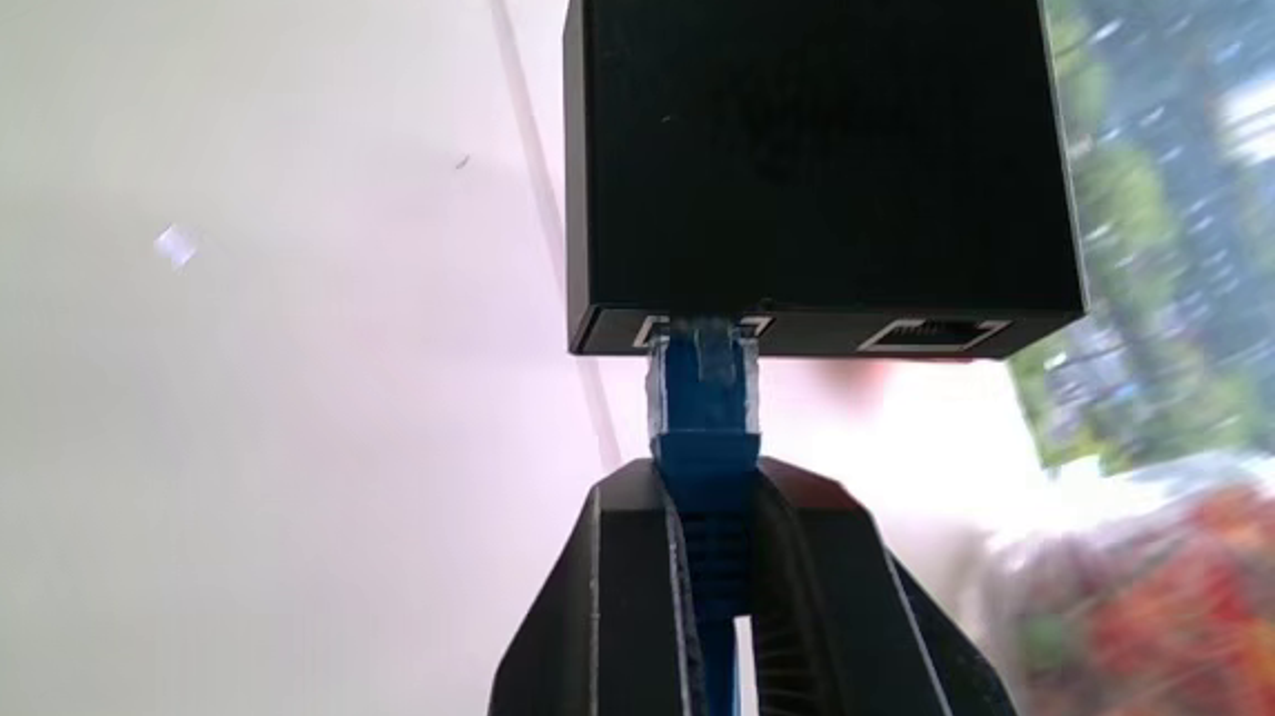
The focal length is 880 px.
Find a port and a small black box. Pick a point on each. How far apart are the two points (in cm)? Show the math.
Port: pixel (911, 334), depth ~ 10.0 cm
Small black box: pixel (817, 141), depth ~ 9.5 cm
Difference across the image ~ 2.4 cm
Depth difference = 10.0 - 9.5 = 0.5 cm
Straight-line distance = sqrt(difference across the image**2 + depth difference**2) = sqrt(2.4**2 + 0.5**2) = 2.5 cm
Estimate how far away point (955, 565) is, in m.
0.361
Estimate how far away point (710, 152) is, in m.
0.094
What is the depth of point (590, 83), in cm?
9.3
